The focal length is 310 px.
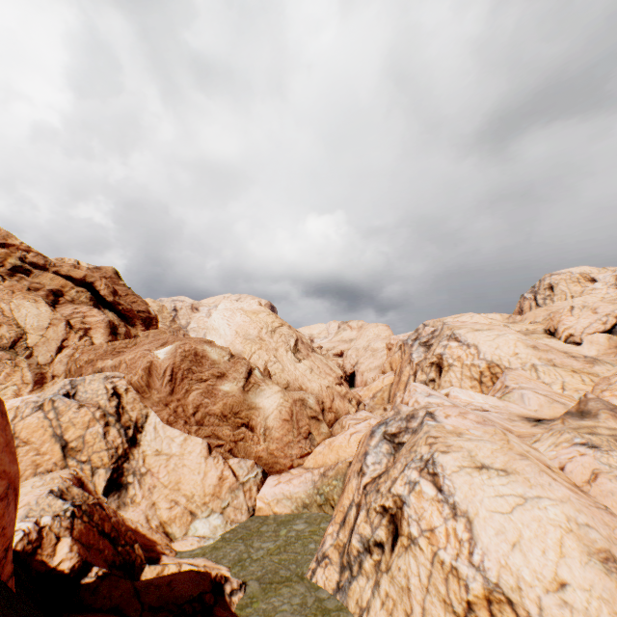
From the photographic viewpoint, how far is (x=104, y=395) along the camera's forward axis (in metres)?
23.8

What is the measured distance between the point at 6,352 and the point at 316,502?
29.8m

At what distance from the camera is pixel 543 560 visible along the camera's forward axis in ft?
28.9

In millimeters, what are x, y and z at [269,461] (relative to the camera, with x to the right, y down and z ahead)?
(-3401, 13312, 26875)

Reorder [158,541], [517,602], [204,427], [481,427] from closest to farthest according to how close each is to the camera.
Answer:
[517,602]
[481,427]
[158,541]
[204,427]

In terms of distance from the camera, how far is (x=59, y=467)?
20.5 m

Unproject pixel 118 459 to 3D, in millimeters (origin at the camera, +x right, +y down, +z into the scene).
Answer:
(-13385, 10607, 21688)

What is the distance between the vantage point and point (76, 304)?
122 ft

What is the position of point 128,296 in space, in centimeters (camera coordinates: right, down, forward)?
(-2814, -189, 4828)

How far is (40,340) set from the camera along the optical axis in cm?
3028

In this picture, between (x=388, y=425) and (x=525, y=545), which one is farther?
(x=388, y=425)

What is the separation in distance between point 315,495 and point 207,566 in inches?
348

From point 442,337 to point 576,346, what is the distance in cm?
1761

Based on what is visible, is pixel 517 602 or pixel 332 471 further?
pixel 332 471

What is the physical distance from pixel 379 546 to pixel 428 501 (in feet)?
9.85

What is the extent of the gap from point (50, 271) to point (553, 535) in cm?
4943

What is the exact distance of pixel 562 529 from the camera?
9.30 m

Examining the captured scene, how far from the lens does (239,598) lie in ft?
43.9

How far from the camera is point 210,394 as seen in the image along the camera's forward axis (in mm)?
26844

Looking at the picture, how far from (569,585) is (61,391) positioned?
29.7 metres

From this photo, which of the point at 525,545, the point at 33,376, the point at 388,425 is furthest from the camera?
the point at 33,376

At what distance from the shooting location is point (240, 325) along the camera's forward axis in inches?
1551
